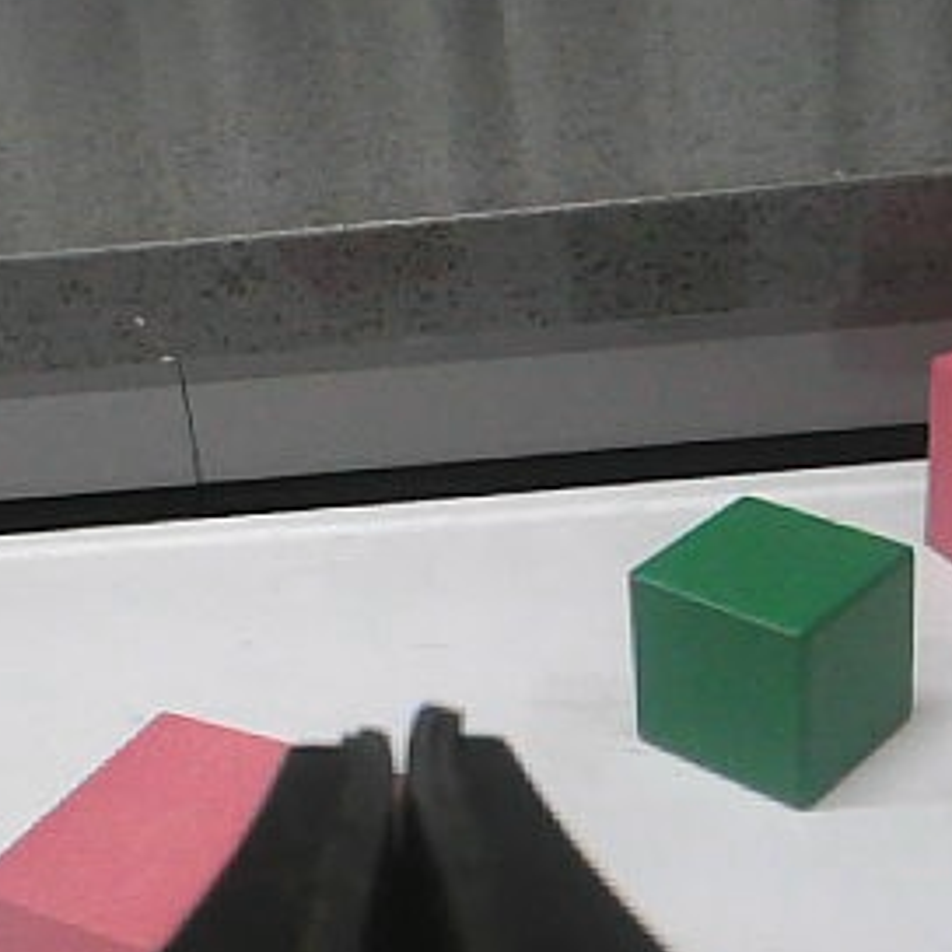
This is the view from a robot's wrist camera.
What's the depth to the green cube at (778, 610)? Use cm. 39
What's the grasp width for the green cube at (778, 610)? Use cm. 7
